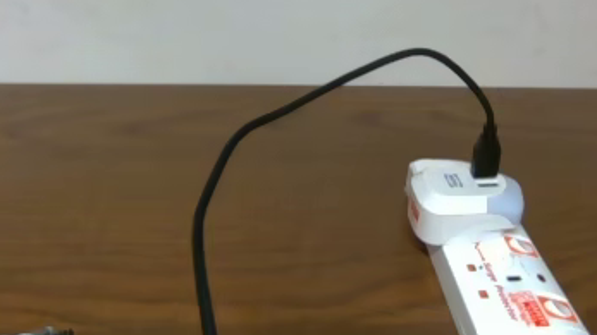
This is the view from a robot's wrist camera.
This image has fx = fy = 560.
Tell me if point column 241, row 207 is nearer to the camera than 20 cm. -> no
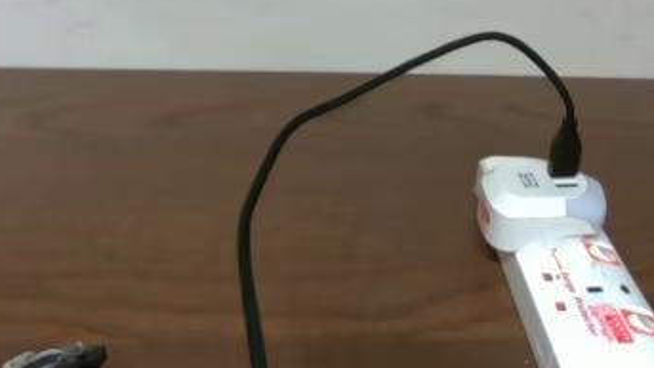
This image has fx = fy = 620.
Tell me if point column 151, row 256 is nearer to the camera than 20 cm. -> no
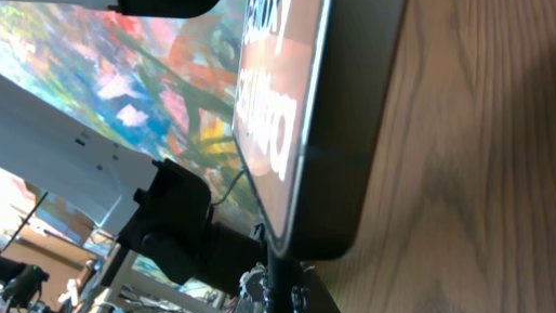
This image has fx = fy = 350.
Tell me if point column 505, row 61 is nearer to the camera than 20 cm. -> no
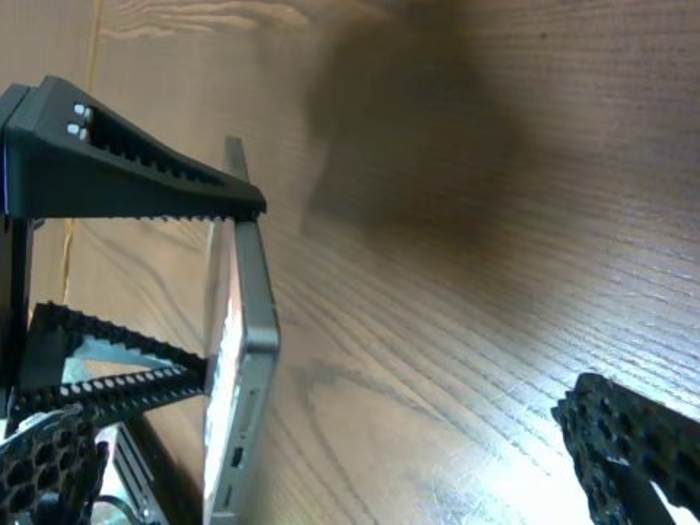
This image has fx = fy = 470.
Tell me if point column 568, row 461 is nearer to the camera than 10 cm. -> no
